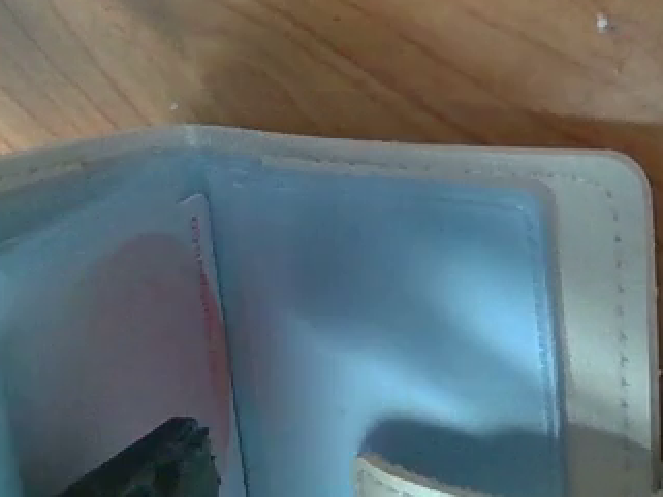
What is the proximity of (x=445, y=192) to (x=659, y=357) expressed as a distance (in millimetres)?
32

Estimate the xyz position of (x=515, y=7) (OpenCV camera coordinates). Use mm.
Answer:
(22, -29, 93)

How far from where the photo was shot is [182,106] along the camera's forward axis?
5.55 inches

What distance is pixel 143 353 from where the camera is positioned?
0.367 feet

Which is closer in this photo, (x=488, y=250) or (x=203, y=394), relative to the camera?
(x=488, y=250)

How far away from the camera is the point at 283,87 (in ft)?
0.405

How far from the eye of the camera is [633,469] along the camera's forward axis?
0.299 feet

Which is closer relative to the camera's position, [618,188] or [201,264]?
[618,188]

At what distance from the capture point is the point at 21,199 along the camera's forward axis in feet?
0.323

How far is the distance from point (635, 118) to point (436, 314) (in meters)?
0.034

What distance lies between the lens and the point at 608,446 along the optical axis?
0.092 metres

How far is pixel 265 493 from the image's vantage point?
13.1 cm

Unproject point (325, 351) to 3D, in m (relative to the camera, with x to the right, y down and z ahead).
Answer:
(-0.001, 0.014, 0.113)

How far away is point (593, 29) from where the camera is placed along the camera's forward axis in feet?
0.287

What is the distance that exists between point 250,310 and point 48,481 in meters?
0.036

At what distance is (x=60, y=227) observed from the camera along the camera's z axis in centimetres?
10.1

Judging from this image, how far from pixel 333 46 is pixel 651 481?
71mm

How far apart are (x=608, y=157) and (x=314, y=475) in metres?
0.065

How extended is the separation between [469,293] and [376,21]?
1.55 inches

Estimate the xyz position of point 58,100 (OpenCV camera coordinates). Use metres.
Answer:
(-0.053, -0.030, 0.167)

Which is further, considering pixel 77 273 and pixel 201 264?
pixel 201 264
